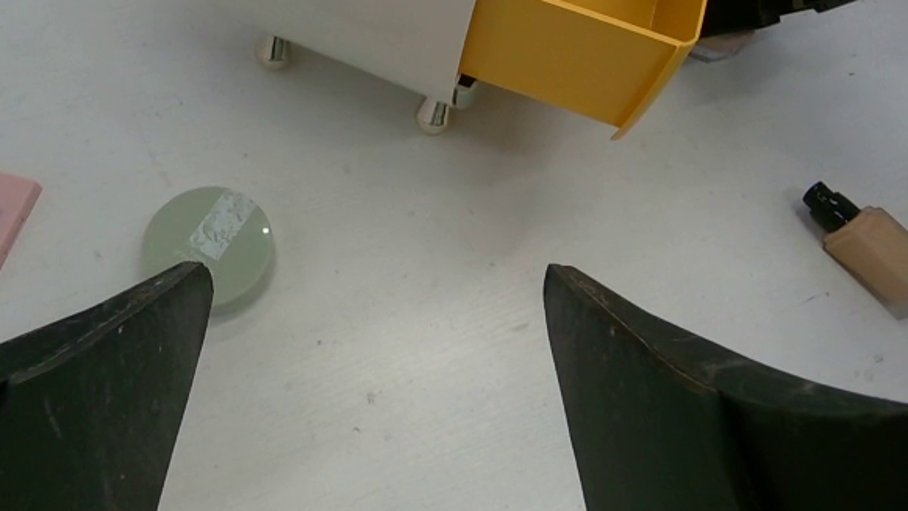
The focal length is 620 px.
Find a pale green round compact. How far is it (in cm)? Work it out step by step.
Pixel: (218, 227)
Edge pixels: (156, 213), (267, 274)
Span in pixels = sqrt((267 - 156)**2 + (274 - 213)**2) = 127 px
Actual span ~ 7.7 cm
Depth = focal length * actual span / span in pixels = 620 * 7.7 / 127 = 37.6 cm
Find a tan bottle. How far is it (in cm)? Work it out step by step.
Pixel: (868, 241)
Edge pixels: (845, 266), (891, 217)
Span in pixels = sqrt((891 - 845)**2 + (266 - 217)**2) = 67 px
Actual span ~ 4.2 cm
Depth = focal length * actual span / span in pixels = 620 * 4.2 / 67 = 38.9 cm
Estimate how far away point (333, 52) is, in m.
0.35
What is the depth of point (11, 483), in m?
0.07
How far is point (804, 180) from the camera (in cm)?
44.6
